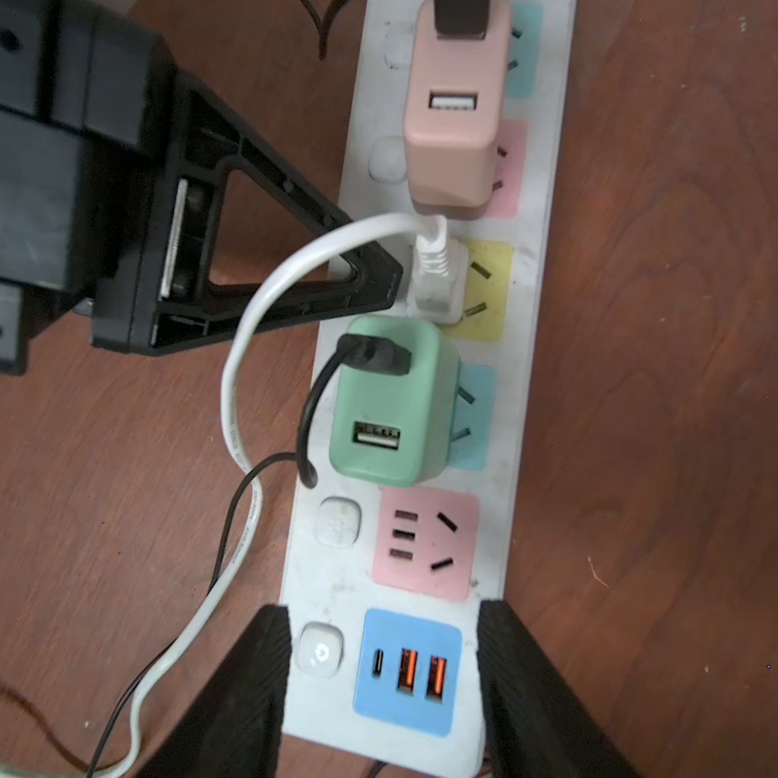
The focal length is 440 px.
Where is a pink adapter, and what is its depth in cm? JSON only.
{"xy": [457, 79], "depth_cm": 11.5}
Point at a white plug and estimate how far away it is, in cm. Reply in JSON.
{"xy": [439, 255], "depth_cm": 12.1}
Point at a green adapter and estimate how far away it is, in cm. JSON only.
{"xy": [392, 412], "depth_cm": 10.6}
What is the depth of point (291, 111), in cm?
19.8
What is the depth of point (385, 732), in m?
0.14
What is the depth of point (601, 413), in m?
0.17
